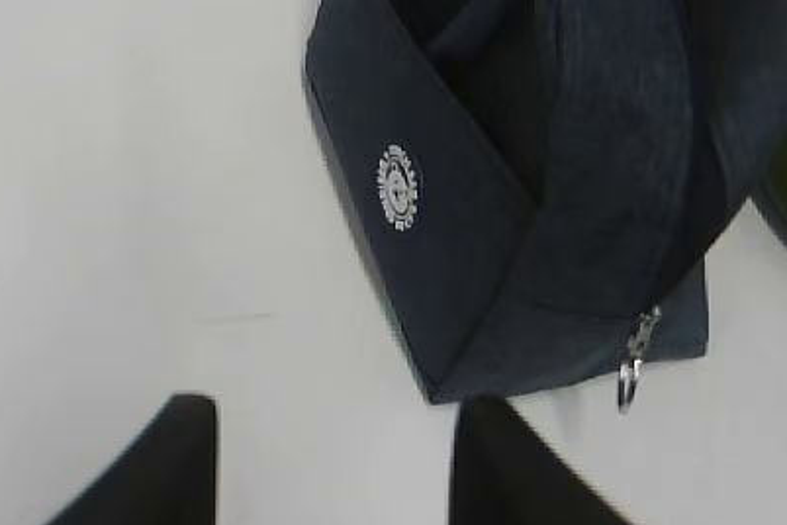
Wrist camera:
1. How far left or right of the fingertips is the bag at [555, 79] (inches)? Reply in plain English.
Measured sideways from the fingers, the position of the bag at [555, 79] is 2.4in to the right.
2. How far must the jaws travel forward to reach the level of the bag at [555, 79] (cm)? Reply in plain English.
Only counting the approach direction, the bag at [555, 79] is forward of the fingertip plane by 15.6cm.
